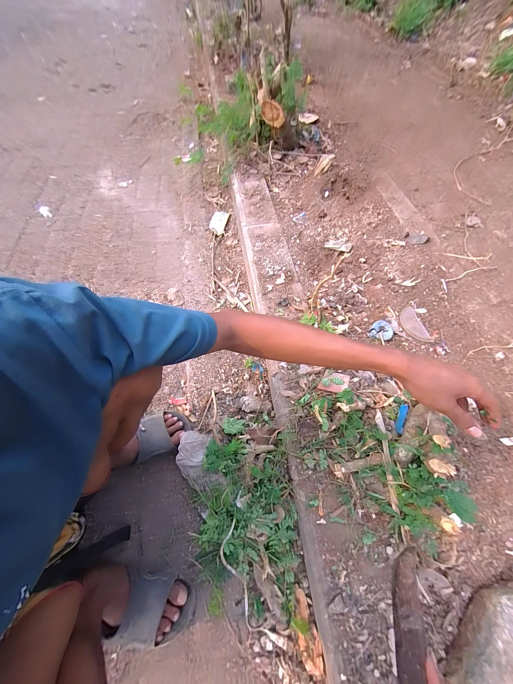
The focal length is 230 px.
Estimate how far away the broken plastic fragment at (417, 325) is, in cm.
64.9
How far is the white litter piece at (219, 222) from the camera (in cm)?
103.9
